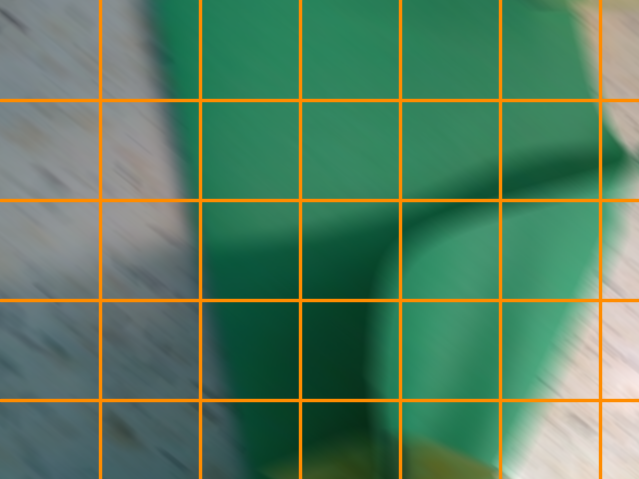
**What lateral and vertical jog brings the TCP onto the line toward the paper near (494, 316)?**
right 20 millimetres and up 18 millimetres

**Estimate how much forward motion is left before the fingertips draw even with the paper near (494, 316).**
21 millimetres

